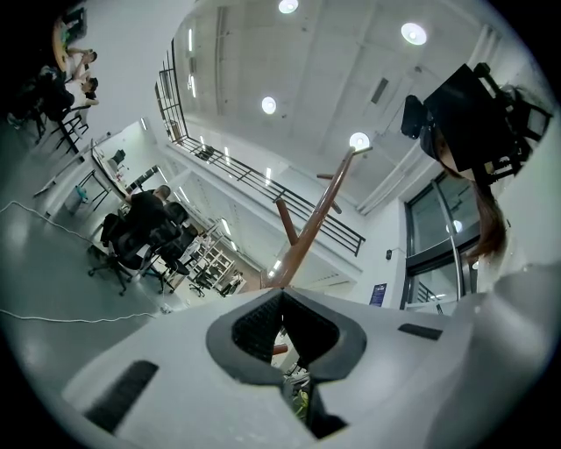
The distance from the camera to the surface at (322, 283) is 429 centimetres.
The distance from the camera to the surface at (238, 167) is 432 centimetres.
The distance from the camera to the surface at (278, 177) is 440 centimetres.
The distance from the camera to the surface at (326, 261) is 297 centimetres.
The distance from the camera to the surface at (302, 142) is 457 centimetres.
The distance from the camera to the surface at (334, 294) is 331 centimetres.
